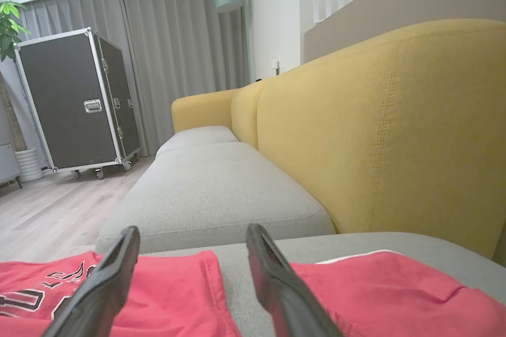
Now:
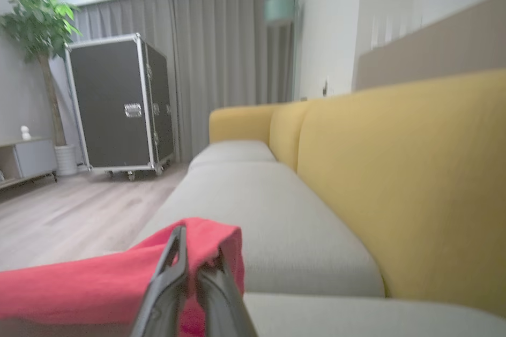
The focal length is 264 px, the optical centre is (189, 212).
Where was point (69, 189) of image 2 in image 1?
[36, 193]
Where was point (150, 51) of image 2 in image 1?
[104, 45]
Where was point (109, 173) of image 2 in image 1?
[75, 173]
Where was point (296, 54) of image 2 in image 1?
[249, 39]
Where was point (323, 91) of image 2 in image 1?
[276, 71]
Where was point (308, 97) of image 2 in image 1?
[262, 78]
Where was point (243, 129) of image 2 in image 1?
[205, 115]
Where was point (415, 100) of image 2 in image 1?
[344, 60]
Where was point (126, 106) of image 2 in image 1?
[85, 103]
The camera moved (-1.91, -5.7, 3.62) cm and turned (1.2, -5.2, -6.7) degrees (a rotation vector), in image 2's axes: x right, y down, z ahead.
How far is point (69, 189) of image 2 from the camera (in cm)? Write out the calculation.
Same point in image 1: (36, 193)
Lens distortion: small
With the camera's turn undone = (36, 193) rotated by (-1.2, 5.2, 6.7) degrees = (69, 184)
Disparity in y = 184 - 189 = -5 px, too small to triangulate
Depth ≈ 256.0 cm
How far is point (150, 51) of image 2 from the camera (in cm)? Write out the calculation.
Same point in image 1: (104, 45)
Lens distortion: small
With the camera's turn undone = (104, 45) rotated by (-1.2, 5.2, 6.7) degrees = (149, 49)
Disparity in y = 49 - 51 = -2 px, too small to triangulate
Depth ≈ 247.4 cm
